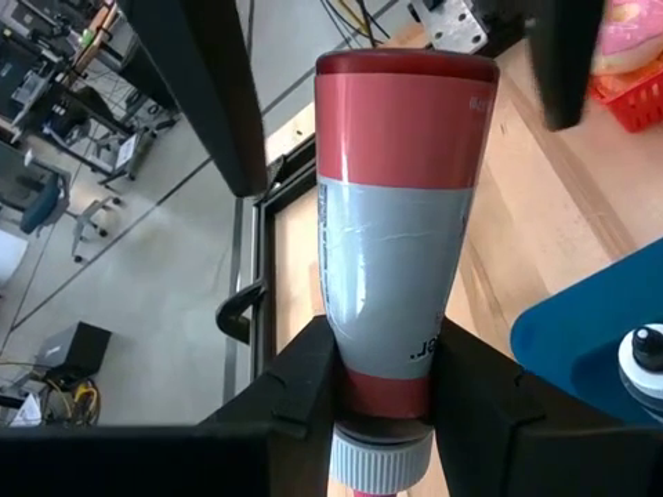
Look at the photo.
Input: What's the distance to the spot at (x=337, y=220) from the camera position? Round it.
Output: around 8 centimeters
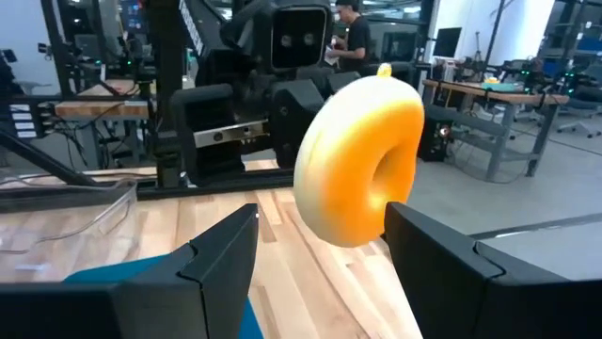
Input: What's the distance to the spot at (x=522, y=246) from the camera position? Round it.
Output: around 205 centimeters
